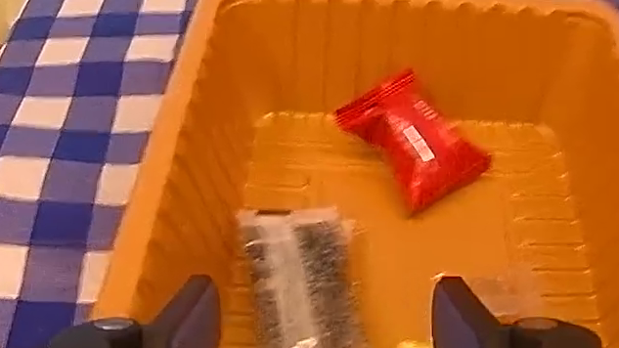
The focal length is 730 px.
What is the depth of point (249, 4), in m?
0.354
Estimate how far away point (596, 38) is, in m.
0.347
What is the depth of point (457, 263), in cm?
30.6
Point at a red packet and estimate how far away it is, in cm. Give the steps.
Location: (432, 159)
Edges: (372, 89), (455, 189)
Apparent size = sqrt((455 - 372)^2 + (189 - 89)^2) = 130 px
Physical size: about 6.2 cm
Distance from the camera = focal length * physical size / apparent size = 730 * 6.2 / 130 = 34.8 cm
